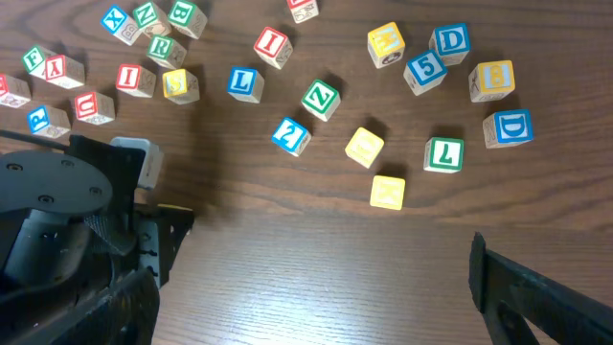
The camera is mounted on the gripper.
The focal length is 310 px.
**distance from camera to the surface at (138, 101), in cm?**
40.5 cm

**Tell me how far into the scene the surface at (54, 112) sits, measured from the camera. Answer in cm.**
40.4 cm

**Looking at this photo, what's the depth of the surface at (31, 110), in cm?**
43.8 cm

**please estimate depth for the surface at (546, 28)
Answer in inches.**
12.7 in

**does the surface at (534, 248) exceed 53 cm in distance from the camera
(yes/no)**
no

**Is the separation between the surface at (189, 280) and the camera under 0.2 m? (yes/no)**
no

